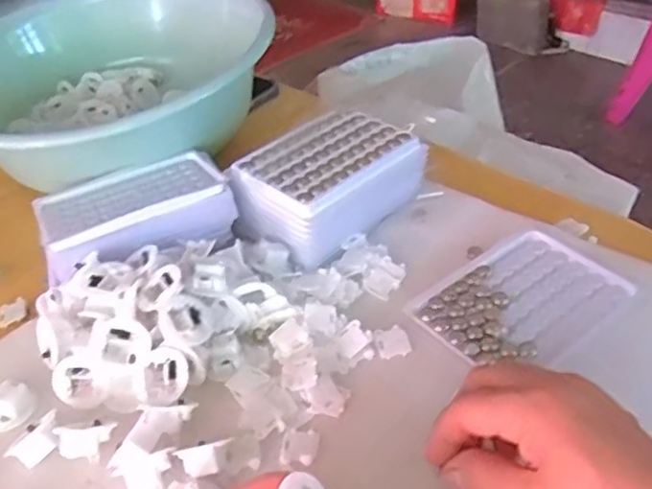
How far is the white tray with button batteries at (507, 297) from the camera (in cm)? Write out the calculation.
Endpoints: (407, 310), (634, 288)
True size ≈ 14.9 cm
Size in the image = sqrt((634 - 407)^2 + (310 - 288)^2) = 228 px
Focal length ≈ 650 px
Distance from the camera = focal length * true size / size in the image = 650 * 14.9 / 228 = 42.5 cm
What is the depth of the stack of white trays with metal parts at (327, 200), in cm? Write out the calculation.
Endpoints: (243, 236), (397, 128)
True size ≈ 14.2 cm
Size in the image = sqrt((397 - 243)^2 + (236 - 128)^2) = 188 px
Distance from the camera = focal length * true size / size in the image = 650 * 14.2 / 188 = 49.1 cm
